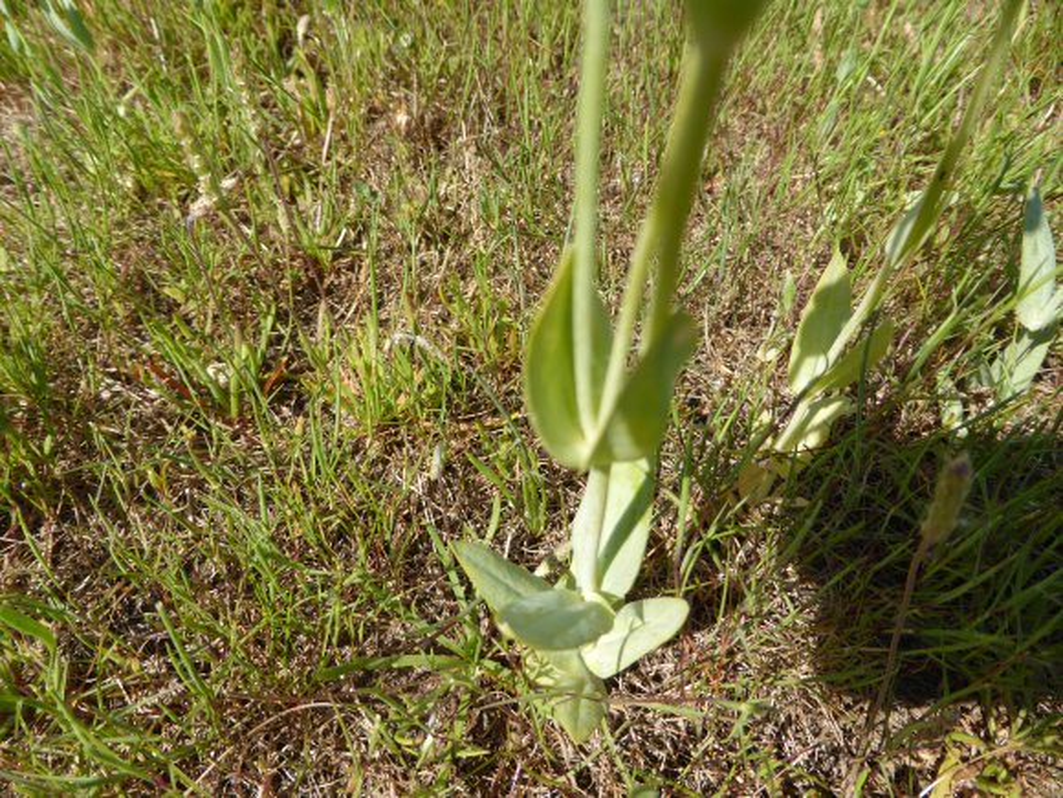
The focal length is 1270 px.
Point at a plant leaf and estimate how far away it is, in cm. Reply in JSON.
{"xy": [561, 369], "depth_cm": 24.0}
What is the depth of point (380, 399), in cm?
33.5
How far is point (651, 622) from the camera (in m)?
0.272
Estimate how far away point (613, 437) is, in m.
0.236
